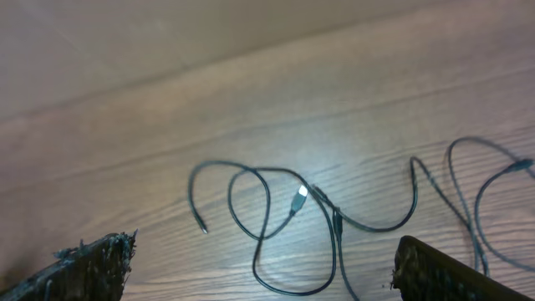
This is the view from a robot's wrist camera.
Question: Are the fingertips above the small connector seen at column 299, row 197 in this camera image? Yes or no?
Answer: No.

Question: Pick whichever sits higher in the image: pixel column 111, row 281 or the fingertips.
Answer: The fingertips.

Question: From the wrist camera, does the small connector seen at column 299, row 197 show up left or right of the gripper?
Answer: Right.

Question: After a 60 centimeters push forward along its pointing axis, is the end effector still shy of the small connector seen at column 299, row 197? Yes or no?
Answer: no

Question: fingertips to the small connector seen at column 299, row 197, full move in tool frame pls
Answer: 5.2 centimeters to the right; 17.2 centimeters down; 28.1 centimeters forward.

